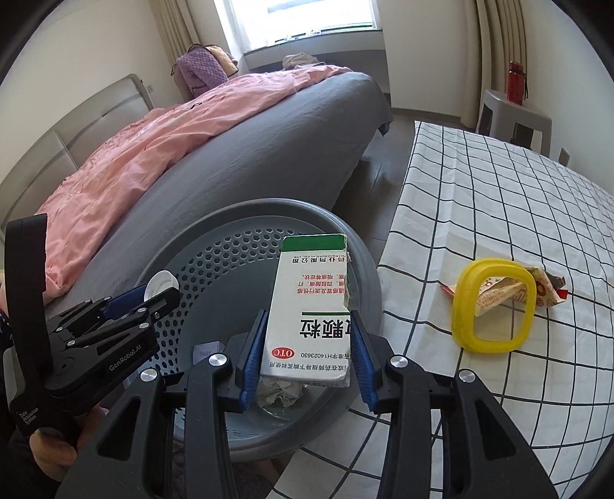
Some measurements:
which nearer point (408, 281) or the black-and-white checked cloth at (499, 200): Point (408, 281)
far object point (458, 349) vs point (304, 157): Point (304, 157)
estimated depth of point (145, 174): 13.1 inches
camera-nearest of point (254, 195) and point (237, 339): Point (237, 339)
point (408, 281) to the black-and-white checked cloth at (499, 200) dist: 7.6 inches
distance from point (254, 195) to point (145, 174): 8.5 inches
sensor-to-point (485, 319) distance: 5.8 inches
